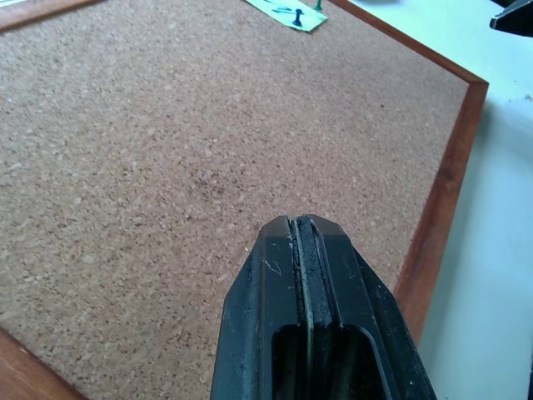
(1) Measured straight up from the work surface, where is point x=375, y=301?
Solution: Point x=375, y=301 is 8.0 centimetres above the work surface.
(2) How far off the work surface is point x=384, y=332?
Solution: Point x=384, y=332 is 8.2 centimetres above the work surface.
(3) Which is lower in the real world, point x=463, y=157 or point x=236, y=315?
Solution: Of point x=463, y=157 and point x=236, y=315, point x=463, y=157 is lower.
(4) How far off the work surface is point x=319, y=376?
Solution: Measured up from the work surface, point x=319, y=376 is at 7.2 centimetres.
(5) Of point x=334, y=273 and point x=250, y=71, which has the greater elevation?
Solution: Of point x=334, y=273 and point x=250, y=71, point x=334, y=273 is higher.
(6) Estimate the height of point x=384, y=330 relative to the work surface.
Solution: Point x=384, y=330 is 8.2 centimetres above the work surface.
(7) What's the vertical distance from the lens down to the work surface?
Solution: The lens's height over the work surface is 13.7 centimetres.
